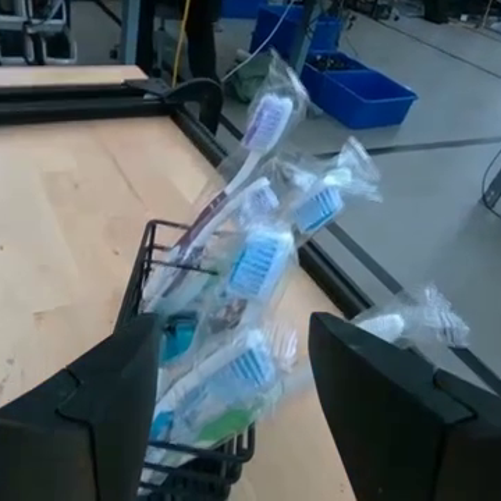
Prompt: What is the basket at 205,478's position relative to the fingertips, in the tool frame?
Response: 4 millimetres left, 115 millimetres down and 61 millimetres forward

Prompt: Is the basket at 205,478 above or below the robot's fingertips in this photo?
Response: below

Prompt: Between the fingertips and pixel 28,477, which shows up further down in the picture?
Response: pixel 28,477

